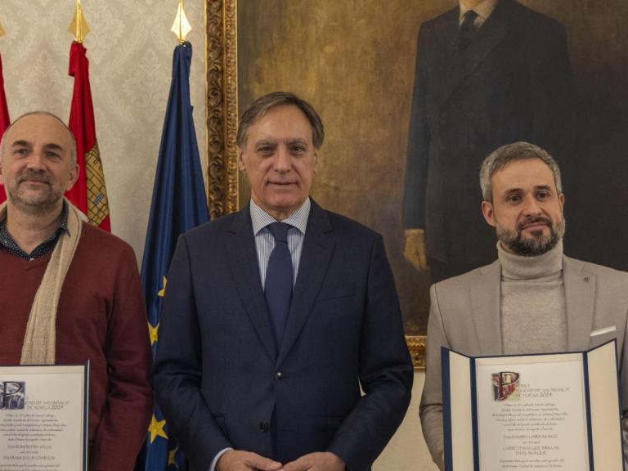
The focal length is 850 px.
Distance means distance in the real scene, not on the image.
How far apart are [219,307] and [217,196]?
1.54 metres

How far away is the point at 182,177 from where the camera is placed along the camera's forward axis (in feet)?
12.8

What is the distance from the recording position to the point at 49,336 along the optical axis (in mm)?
2740

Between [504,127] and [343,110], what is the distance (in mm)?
757

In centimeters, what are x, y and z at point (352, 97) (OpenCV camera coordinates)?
(18, -67, 412)

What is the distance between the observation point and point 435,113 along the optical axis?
405 cm

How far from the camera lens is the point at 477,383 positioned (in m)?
2.43

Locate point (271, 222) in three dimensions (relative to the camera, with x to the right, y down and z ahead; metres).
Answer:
(-0.14, -0.04, 2.83)

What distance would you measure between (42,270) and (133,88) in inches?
64.4

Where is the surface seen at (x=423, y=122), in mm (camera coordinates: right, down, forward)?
(518, -538, 4062)

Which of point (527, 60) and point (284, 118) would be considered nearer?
point (284, 118)

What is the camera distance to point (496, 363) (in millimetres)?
2422

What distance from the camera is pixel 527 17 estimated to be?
4031mm

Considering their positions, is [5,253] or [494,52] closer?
[5,253]

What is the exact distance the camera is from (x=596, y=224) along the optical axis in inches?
154

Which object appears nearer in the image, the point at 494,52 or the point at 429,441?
the point at 429,441

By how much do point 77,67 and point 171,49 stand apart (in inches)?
21.5

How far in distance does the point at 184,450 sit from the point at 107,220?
5.09ft

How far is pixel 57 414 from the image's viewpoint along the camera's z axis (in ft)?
8.12

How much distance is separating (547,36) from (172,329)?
2.36m

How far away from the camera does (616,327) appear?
8.78 ft
